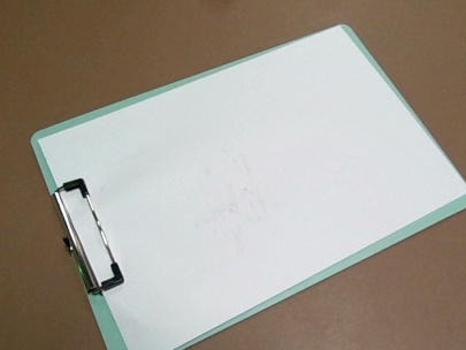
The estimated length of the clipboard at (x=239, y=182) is 30.9 cm.
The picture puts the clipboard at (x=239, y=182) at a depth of 36.3 cm.
